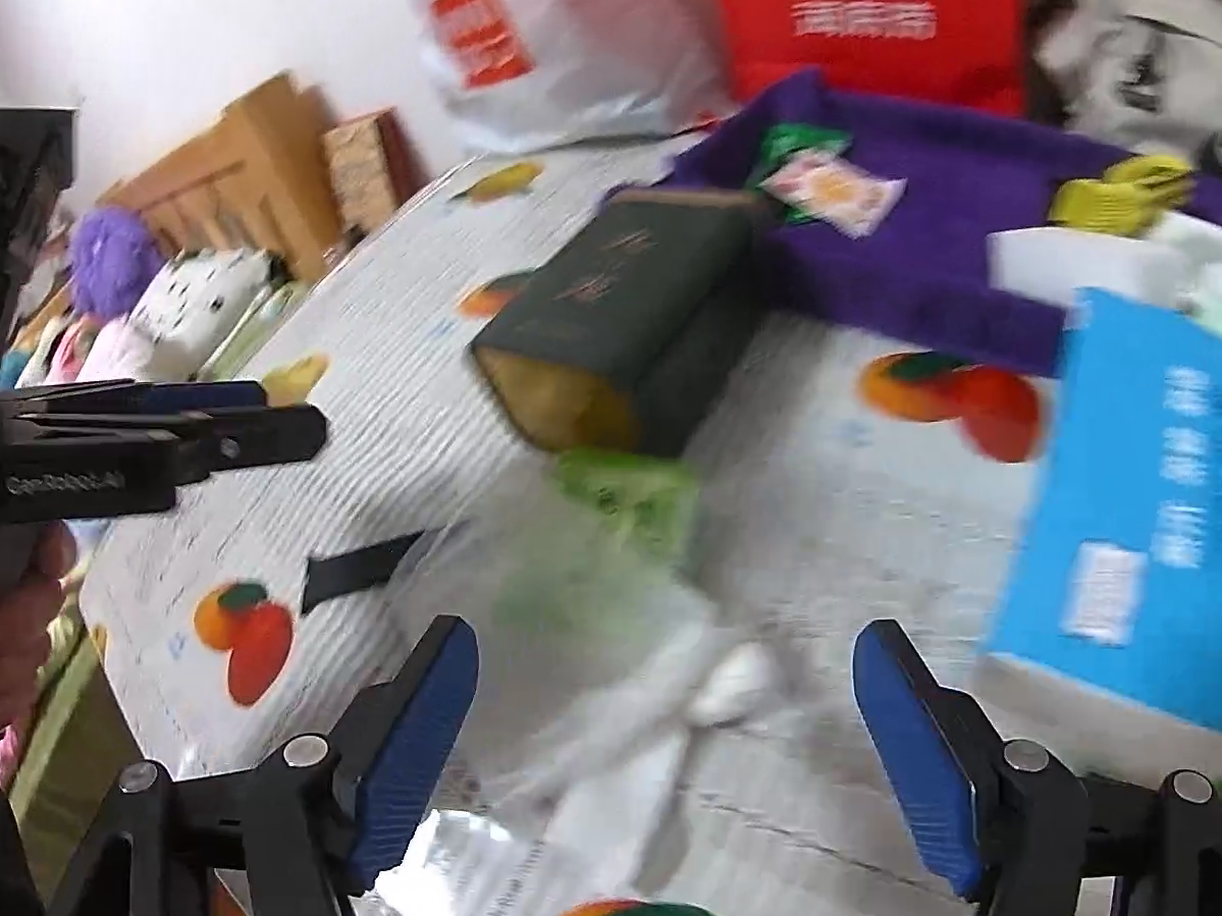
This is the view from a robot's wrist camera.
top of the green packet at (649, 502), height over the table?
1.0 inches.
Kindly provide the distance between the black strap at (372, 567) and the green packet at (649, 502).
5.2 inches.
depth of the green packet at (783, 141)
15.2 inches.
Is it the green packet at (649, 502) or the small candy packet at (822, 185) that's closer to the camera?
The green packet.
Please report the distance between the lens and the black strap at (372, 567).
9.9 inches.
